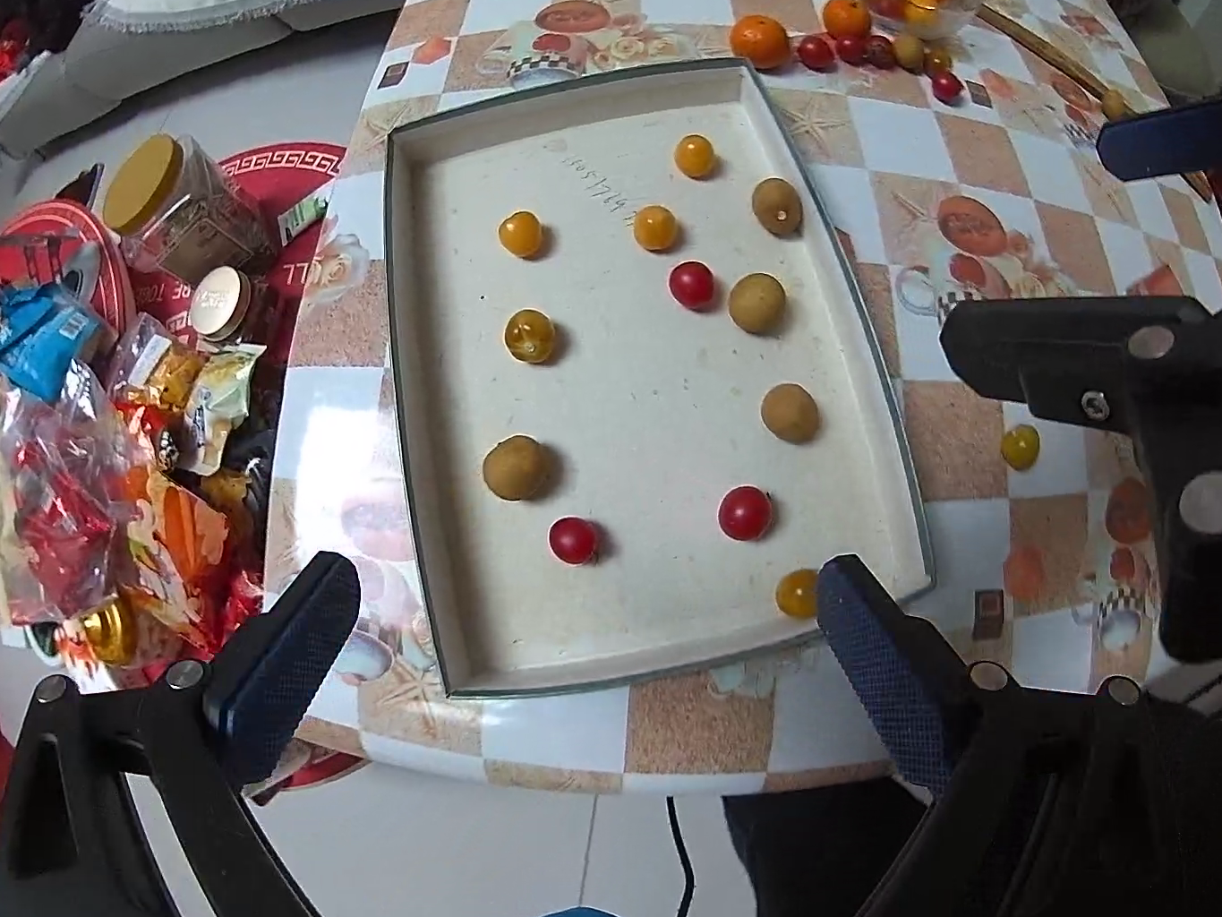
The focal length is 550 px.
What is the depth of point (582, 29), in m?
0.321
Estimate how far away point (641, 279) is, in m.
0.264
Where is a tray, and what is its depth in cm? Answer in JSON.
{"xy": [642, 406], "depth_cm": 24.9}
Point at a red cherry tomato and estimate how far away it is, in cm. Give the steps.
Position in the image: (747, 511)
Opposite edges: (745, 485), (745, 540)
Size in pixels = 540 − 485 = 55 px
Actual size ≈ 2.3 cm
Distance = focal length × actual size ÷ size in pixels = 550 × 2.3 ÷ 55 = 23.0 cm
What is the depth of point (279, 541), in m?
0.254
